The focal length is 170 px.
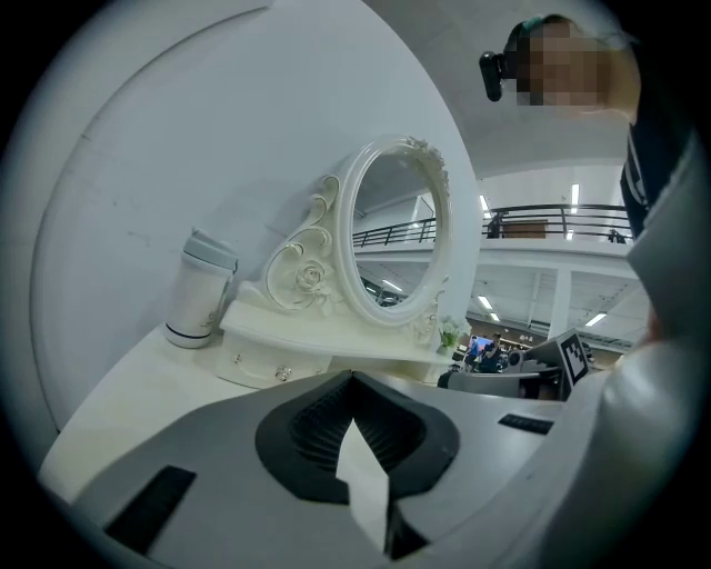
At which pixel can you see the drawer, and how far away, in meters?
(261, 368), 0.197 meters

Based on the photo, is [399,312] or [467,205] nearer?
[399,312]

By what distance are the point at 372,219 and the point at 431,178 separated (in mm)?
381

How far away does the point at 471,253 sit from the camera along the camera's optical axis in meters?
1.015

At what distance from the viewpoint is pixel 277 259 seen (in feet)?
1.004

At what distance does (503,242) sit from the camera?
2.468 metres

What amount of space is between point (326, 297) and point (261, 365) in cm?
21.0

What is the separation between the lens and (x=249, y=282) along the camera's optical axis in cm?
30.1

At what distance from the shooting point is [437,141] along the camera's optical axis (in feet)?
2.241

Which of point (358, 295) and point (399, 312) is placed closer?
point (358, 295)

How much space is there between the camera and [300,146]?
1.141 feet

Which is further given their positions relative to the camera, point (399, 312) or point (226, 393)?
point (399, 312)

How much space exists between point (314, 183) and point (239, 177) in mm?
171

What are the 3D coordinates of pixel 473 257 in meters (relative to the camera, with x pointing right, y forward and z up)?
(0.854, 1.052, 0.191)

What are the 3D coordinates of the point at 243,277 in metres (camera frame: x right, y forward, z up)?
(-0.237, 0.320, 0.014)

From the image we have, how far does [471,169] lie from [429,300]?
1196mm

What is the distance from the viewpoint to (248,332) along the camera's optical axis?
180 mm

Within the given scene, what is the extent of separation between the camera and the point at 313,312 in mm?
370
